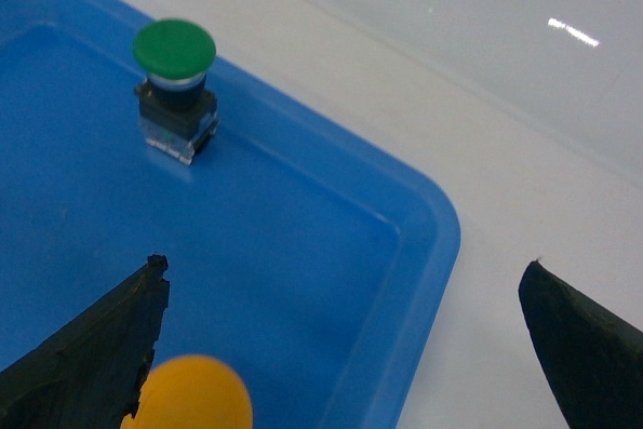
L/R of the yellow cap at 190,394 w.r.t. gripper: left
